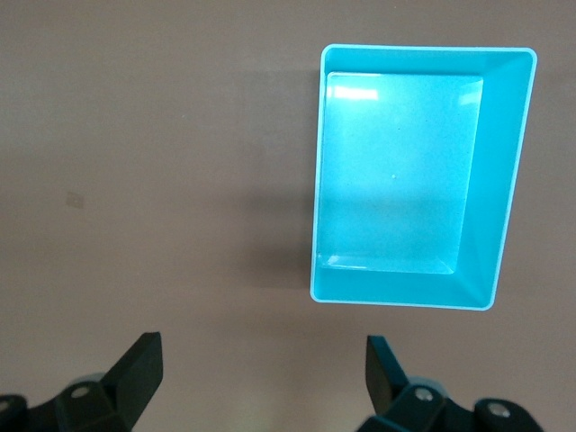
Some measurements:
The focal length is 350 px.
Alignment to the box @ (508, 180), two components please: lateral and vertical.
Answer:
281 mm right, 74 mm up.
Say the depth of the box @ (508, 180).
Answer:
425 mm.
